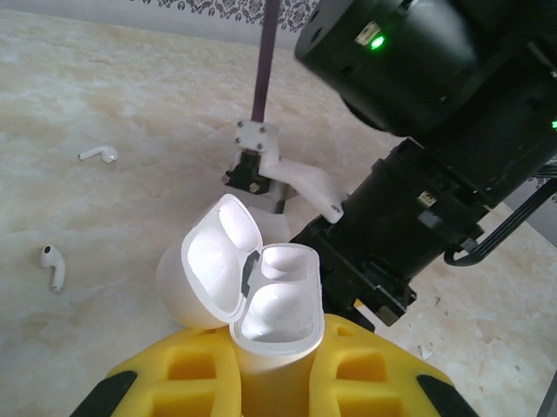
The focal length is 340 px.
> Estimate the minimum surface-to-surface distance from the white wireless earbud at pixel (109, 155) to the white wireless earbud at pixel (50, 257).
roughly 0.11 metres
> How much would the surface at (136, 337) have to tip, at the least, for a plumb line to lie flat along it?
roughly 90°
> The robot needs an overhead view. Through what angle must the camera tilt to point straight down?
roughly 50°
